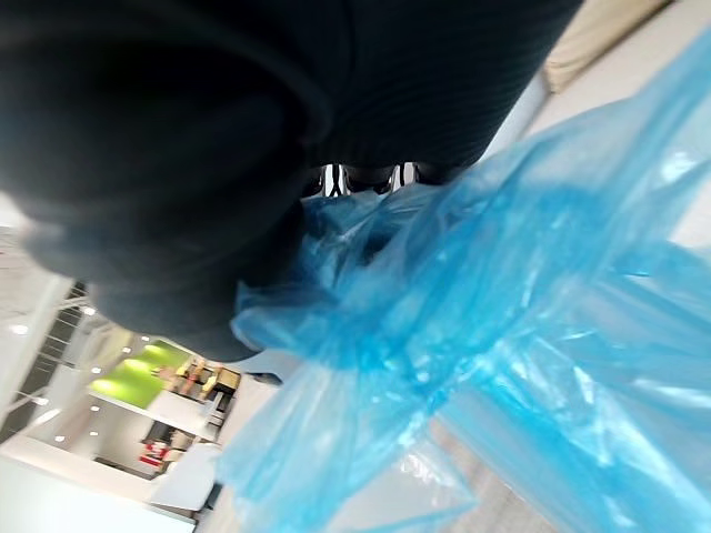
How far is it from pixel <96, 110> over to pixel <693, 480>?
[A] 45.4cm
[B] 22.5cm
[B] 22.5cm
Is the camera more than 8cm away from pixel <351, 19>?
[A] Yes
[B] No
[B] No
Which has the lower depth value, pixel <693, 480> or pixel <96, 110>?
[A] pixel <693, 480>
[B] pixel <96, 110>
[B] pixel <96, 110>
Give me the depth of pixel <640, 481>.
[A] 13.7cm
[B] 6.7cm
[A] 13.7cm
